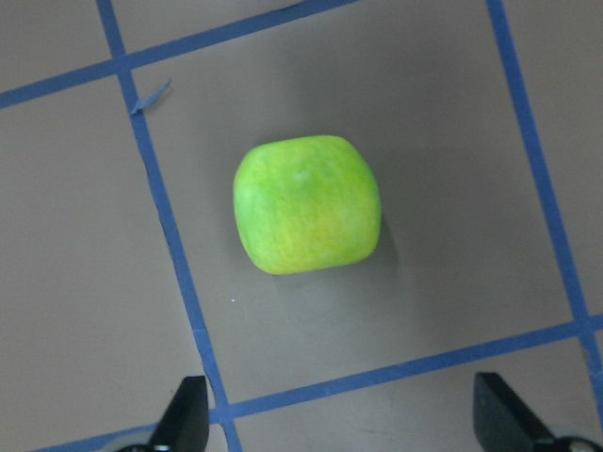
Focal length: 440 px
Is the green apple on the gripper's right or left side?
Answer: left
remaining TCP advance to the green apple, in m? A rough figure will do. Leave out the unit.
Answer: 0.08
